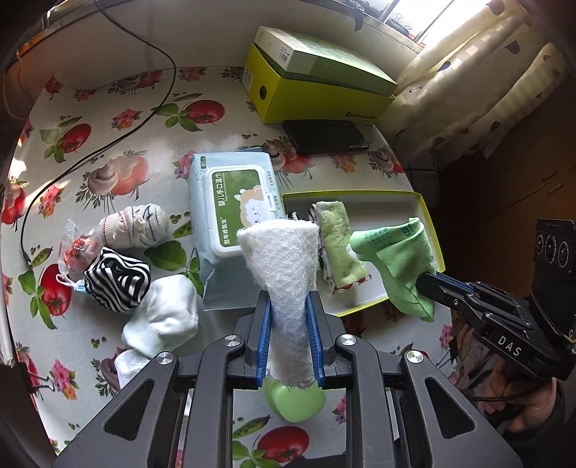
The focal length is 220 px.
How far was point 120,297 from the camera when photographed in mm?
157

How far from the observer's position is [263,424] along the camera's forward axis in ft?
0.651

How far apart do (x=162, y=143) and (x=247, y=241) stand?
0.855 feet

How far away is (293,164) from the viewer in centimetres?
32.4

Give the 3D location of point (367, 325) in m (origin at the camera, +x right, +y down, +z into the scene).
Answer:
(0.113, 0.118, 0.280)

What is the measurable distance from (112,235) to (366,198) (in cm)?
34.7

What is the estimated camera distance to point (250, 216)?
201mm

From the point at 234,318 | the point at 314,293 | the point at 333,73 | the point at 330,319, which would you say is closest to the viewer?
the point at 330,319

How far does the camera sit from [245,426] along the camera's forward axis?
192 mm

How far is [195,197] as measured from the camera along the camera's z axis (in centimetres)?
20.6

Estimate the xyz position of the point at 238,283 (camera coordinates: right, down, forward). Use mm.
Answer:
(-46, 40, 206)

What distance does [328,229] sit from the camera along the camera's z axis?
256 millimetres

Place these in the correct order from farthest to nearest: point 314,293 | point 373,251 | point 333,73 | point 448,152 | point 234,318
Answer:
point 448,152 → point 333,73 → point 234,318 → point 373,251 → point 314,293

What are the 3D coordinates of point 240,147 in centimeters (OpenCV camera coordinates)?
(-6.9, -14.1, 30.5)

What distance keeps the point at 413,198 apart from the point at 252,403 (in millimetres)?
419

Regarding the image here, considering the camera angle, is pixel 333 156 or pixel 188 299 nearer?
pixel 188 299

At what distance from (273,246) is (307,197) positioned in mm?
179

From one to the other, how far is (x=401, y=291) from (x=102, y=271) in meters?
0.277

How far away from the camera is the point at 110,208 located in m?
0.216

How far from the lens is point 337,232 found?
0.833 feet

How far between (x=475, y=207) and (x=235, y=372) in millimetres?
1069

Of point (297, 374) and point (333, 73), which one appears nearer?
point (297, 374)

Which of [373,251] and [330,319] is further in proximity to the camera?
[373,251]
